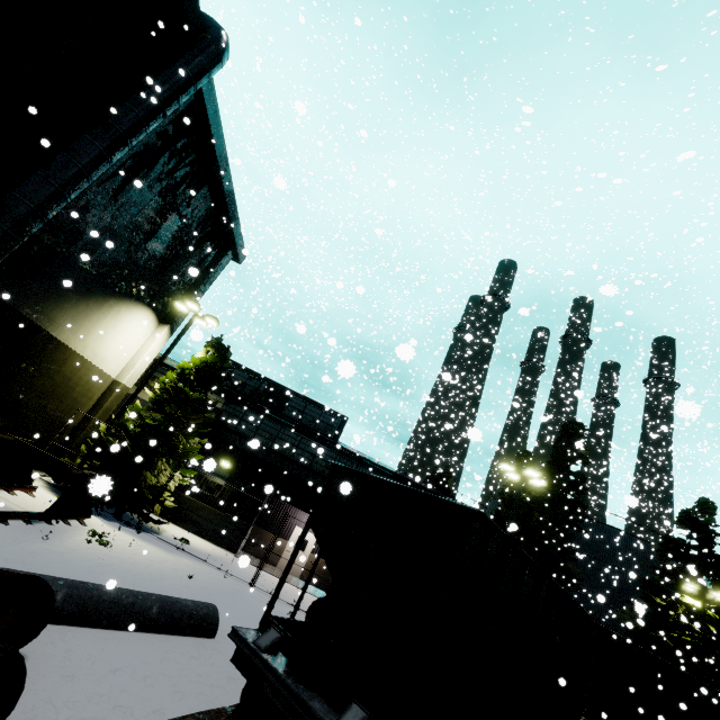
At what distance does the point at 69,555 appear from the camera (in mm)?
9539

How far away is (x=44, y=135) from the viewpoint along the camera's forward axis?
1034 centimetres

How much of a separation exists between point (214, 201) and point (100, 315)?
8237 millimetres

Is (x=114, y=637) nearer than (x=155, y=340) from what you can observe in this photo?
Yes

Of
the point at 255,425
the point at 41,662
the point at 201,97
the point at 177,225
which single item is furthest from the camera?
the point at 255,425

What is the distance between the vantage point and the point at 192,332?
3170 mm

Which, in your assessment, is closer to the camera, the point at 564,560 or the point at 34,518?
the point at 34,518

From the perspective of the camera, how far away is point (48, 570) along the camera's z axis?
8219 mm

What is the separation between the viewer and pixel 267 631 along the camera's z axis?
212 inches

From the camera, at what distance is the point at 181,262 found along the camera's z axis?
19312mm

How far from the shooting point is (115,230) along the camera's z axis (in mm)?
14219

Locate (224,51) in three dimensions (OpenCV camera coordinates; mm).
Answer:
(-4754, -10830, 12625)

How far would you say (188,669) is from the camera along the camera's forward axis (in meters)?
7.09

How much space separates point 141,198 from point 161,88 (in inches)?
193

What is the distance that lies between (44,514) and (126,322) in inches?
374

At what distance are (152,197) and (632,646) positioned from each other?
2653 cm

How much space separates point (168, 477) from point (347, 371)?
1756cm

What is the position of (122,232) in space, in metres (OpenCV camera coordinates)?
(-9.64, -5.17, 14.59)

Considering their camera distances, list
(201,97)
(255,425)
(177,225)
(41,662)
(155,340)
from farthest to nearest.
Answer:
(255,425), (155,340), (177,225), (201,97), (41,662)

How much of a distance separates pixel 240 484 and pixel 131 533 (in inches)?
283

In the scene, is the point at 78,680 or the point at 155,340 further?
the point at 155,340

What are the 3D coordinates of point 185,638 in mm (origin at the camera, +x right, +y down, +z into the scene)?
(-3994, 6357, 8219)

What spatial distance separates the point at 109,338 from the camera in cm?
1677
